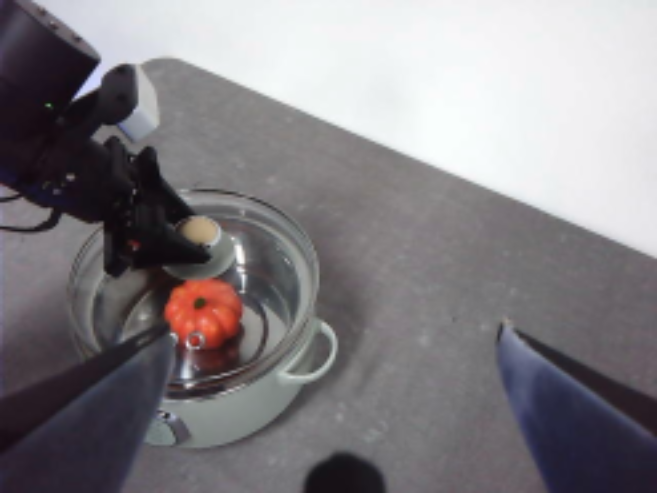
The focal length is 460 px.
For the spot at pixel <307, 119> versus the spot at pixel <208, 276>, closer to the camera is the spot at pixel <208, 276>.
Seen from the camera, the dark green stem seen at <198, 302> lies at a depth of 47.6 cm.
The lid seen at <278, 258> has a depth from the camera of 53.6 cm.
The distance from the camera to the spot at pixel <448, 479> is 49.5 cm.
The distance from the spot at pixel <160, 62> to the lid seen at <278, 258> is 66.8 cm.
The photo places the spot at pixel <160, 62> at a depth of 97.8 cm.
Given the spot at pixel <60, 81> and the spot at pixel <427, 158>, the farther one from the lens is the spot at pixel <427, 158>.
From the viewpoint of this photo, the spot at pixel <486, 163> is 78.2 cm away.
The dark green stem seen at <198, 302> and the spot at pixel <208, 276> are 3.6 cm apart.
